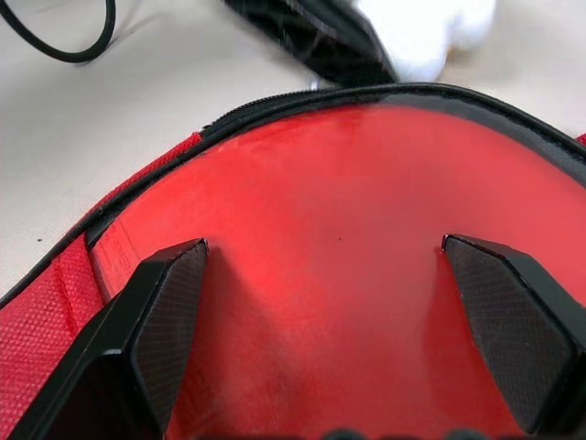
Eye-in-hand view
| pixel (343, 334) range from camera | 0.092 m |
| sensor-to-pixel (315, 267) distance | 0.100 m |
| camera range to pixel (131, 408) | 0.062 m |
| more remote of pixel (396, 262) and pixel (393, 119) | Pixel (393, 119) |
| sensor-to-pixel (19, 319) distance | 0.093 m |
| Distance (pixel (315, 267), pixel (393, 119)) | 0.063 m |
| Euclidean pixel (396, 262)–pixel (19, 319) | 0.101 m |
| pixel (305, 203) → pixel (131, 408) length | 0.068 m |
